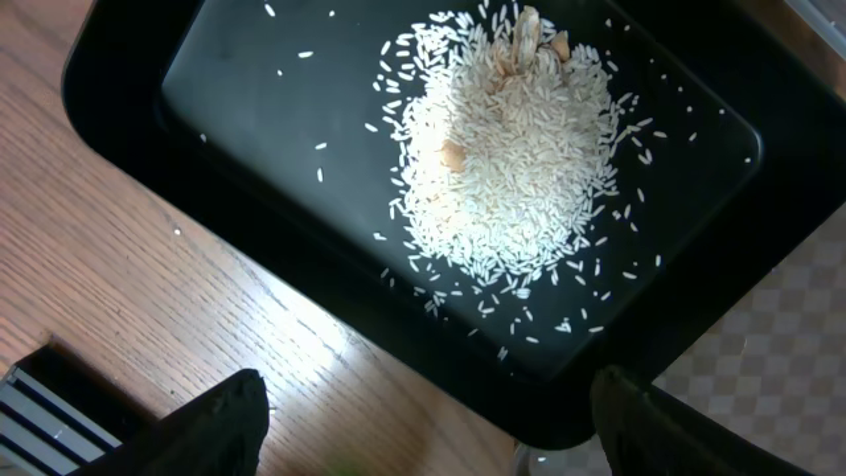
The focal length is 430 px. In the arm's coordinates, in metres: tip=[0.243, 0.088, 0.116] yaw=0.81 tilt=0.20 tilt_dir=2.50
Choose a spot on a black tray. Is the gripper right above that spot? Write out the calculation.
Black tray: pixel (754, 213)
Going straight down, the gripper lands at: (431, 242)
Gap right in the image ≈ 0.147 m
Gap up in the image ≈ 0.020 m
Image right, in the arm's axes = (cos(yaw), sin(yaw)) = (cos(0.81), sin(0.81)) = (0.689, 0.724)
Image up, in the arm's axes = (-sin(yaw), cos(yaw)) = (-0.724, 0.689)
Move = gap right · image right + gap up · image up = 0.147 · (0.689, 0.724) + 0.020 · (-0.724, 0.689) = (0.087, 0.120) m
New position = tip + move = (0.243, 0.088) + (0.087, 0.120) = (0.330, 0.208) m
Length of the move = √(0.087² + 0.120²) = 0.148 m
Lined up (within 0.02 m)? 0.148 ≥ 0.02, so no
